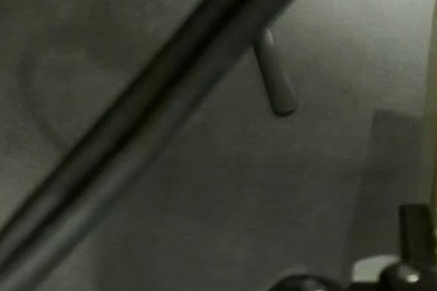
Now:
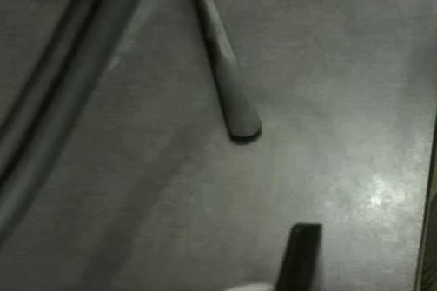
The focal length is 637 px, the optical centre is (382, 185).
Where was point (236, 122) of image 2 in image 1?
[279, 100]
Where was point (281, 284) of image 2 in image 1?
on the gripper
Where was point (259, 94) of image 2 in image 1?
[294, 71]
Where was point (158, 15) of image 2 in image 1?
out of view
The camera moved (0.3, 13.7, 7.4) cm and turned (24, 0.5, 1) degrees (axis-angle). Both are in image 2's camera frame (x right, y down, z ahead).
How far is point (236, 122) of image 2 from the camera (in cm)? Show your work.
Match in image 1: (279, 100)
Lens distortion: small
With the camera's turn undone = (279, 100) rotated by (-24, -0.5, -1) degrees = (271, 375)
Shift in y = 375 - 122 = 253 px
Pixels from centre = 375 - 185 = 190 px
Depth = (focal length * move down - pixels from centre * move ahead) / shift = (637 * 13.7 - 190 * 7.4) / 253 = (8726.9 - 1406) / 253 = 7320.9 / 253 = 28.9 cm
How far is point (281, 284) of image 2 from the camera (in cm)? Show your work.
Match in image 1: it moves with the camera, so can't triangulate
Depth by eye: about 12.7 cm
